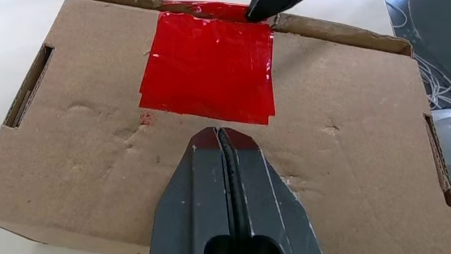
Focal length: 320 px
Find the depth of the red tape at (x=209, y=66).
12.1 cm
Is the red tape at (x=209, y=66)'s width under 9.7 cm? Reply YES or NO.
YES
